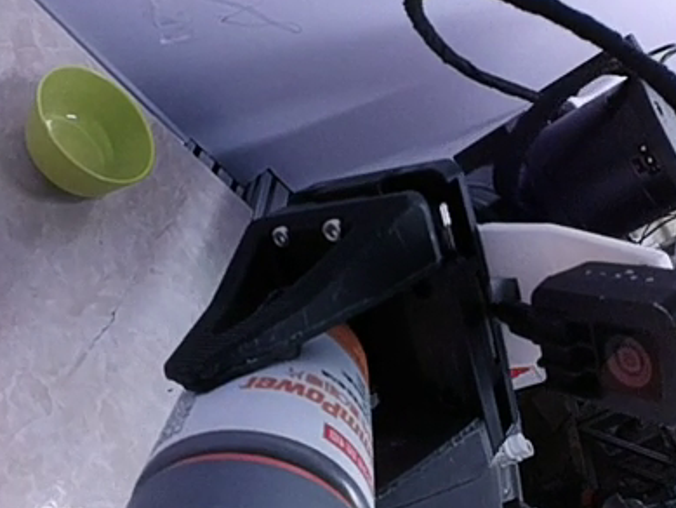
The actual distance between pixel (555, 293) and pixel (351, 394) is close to 5.8 cm.
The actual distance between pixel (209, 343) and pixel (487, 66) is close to 57.7 cm.
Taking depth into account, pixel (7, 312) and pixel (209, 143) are 39.8 cm apart.
